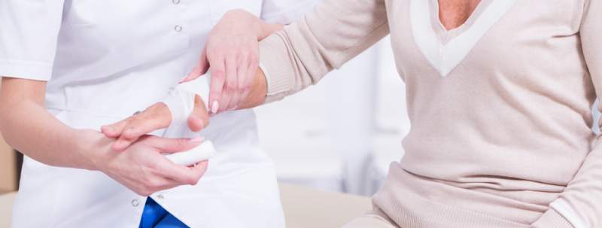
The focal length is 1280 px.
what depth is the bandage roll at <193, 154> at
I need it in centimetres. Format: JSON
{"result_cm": 162.9}
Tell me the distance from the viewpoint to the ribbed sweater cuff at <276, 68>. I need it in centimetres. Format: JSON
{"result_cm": 188.1}
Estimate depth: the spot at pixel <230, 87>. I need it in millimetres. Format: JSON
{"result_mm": 1800}
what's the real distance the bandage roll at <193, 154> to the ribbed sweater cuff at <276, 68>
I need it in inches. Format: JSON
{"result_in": 11.7}
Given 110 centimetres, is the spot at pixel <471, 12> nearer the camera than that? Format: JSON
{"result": false}
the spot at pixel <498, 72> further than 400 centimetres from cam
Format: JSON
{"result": false}
